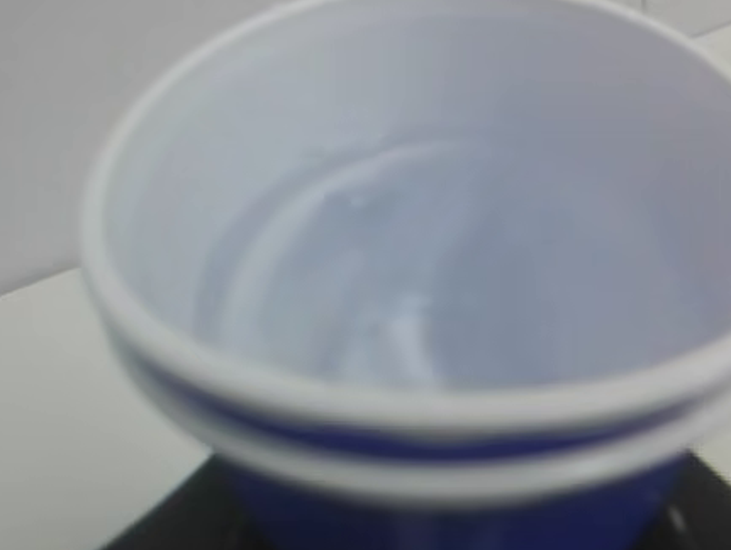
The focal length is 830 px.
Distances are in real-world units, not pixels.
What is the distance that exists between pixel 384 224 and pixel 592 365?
0.037 meters

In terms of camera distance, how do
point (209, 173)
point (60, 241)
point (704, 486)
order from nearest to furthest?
point (704, 486) < point (209, 173) < point (60, 241)

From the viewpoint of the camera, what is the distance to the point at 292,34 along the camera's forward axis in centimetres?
11.3

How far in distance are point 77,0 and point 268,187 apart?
238mm

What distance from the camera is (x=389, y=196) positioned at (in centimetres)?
12.3

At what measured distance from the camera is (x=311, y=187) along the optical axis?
0.391 ft

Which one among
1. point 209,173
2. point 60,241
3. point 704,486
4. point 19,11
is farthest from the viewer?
point 60,241

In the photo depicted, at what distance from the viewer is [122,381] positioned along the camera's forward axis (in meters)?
0.326

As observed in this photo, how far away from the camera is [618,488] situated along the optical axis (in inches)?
3.56

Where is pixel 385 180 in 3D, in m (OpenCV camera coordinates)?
(0.003, -0.014, 0.123)

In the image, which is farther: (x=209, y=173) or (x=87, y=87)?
(x=87, y=87)

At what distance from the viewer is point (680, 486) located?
0.085 m

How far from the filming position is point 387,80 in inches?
4.69

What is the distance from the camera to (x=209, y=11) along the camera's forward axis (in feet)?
1.124

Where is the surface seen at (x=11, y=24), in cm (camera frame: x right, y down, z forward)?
(-12.7, -9.1, 30.9)

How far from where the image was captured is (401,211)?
124mm

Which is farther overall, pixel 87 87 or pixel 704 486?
pixel 87 87

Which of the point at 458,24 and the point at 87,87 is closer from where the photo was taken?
the point at 458,24

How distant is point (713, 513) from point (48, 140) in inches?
12.39

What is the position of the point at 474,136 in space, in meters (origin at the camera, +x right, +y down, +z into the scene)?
(0.016, -0.020, 0.122)

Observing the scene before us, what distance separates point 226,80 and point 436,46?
3.0 cm

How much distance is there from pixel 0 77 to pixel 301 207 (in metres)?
0.243
